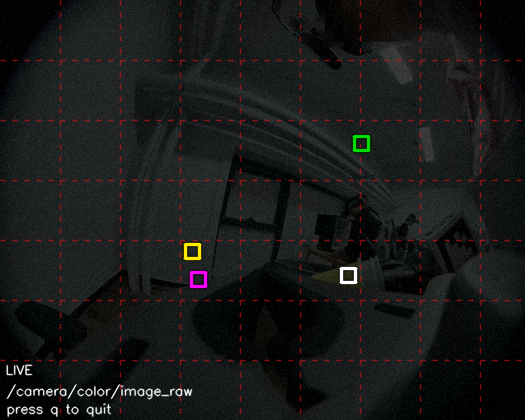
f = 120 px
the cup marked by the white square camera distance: 0.14 metres
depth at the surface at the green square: 2.33 metres
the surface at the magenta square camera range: 1.23 metres
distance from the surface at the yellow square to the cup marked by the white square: 1.44 metres
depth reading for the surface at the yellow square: 1.22 metres
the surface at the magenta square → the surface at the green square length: 4.12 metres
